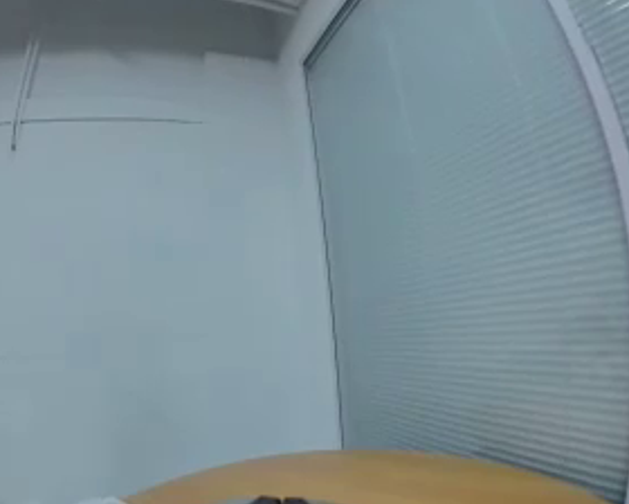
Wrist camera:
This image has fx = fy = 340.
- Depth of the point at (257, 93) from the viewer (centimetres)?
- 191.2 centimetres
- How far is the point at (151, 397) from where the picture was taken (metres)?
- 1.248 metres
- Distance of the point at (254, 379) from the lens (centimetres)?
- 145.9 centimetres
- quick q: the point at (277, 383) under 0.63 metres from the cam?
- No
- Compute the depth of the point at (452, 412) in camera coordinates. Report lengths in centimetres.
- 84.4 centimetres
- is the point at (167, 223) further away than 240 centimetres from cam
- No
